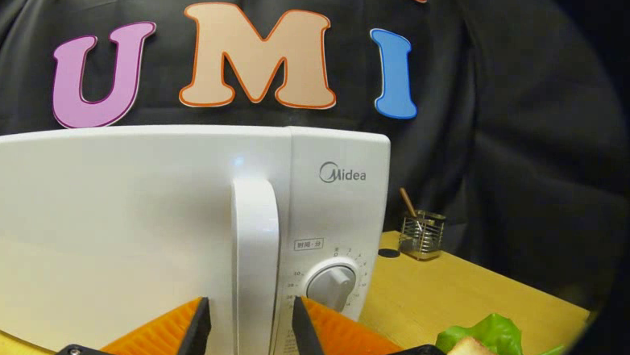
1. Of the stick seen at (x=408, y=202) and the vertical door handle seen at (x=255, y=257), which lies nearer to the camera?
Closer: the vertical door handle
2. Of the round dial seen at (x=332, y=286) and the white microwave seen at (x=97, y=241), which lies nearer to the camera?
Closer: the white microwave
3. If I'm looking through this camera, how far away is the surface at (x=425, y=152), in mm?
About 676 mm.
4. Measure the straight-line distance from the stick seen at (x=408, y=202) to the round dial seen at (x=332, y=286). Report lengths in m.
0.454 m
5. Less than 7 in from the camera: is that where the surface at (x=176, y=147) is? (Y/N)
Y.
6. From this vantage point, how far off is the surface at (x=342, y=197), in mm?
Its depth is about 163 mm.
